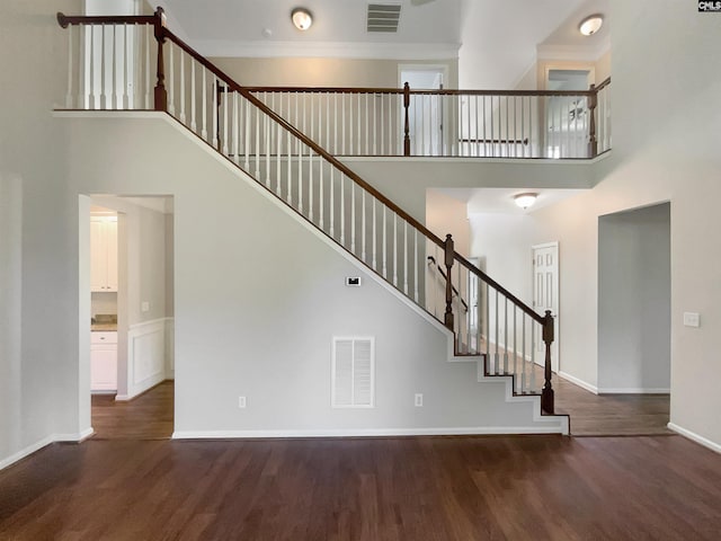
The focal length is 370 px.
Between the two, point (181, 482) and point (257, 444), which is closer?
point (181, 482)

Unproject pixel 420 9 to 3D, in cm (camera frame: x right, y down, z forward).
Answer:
(92, -399, 559)

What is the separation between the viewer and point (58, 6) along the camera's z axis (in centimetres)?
349

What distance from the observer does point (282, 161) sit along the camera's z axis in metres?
4.55

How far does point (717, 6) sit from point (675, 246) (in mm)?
2200

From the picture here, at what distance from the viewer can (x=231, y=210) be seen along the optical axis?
3549mm

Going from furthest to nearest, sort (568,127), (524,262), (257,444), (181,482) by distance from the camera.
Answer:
(524,262) → (568,127) → (257,444) → (181,482)

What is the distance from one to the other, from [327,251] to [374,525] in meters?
2.24

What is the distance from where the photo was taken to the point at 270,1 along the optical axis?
5500mm

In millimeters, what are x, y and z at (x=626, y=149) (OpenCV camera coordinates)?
(3173, -1442, 4348)

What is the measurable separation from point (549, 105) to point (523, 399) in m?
5.07

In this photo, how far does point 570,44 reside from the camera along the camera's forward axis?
6.26 meters

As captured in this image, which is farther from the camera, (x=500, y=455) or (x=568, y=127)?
(x=568, y=127)

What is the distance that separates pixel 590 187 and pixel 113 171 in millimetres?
5652

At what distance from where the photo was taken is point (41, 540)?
7.20 ft

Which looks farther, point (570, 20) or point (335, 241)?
point (570, 20)

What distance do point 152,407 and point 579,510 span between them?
14.5ft

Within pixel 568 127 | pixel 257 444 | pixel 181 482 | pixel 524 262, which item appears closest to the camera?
pixel 181 482

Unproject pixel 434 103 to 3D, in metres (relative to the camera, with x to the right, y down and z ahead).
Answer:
(1.22, -2.77, 6.05)

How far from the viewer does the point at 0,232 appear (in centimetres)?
297

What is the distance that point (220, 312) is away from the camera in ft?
11.6

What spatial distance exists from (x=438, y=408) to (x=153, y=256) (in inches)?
173

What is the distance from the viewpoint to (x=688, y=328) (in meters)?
3.61
